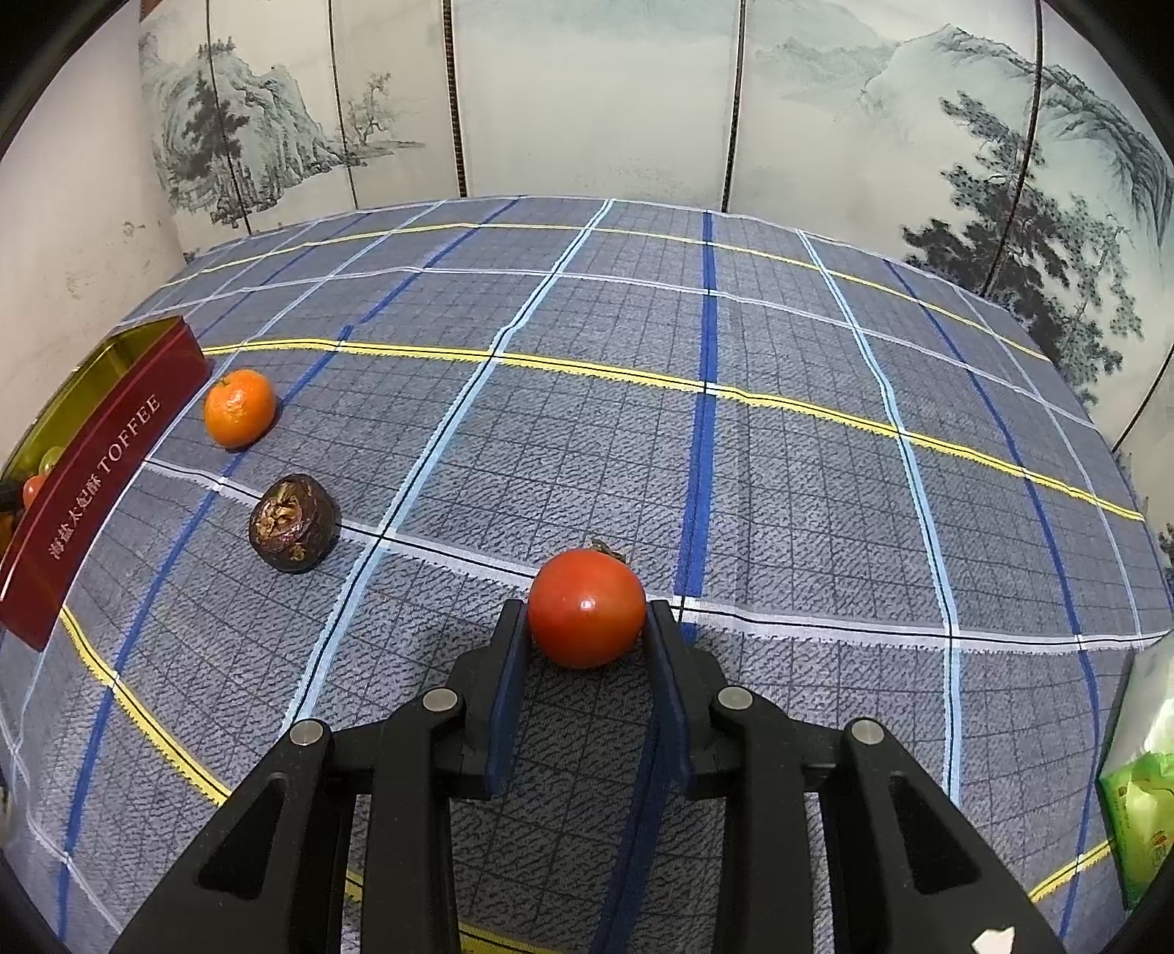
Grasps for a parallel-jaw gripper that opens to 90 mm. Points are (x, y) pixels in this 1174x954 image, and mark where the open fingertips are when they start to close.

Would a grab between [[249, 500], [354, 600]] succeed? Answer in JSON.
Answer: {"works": true}

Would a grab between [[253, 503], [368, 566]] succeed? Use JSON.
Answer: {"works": true}

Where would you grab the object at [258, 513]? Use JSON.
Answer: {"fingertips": [[247, 584], [355, 484]]}

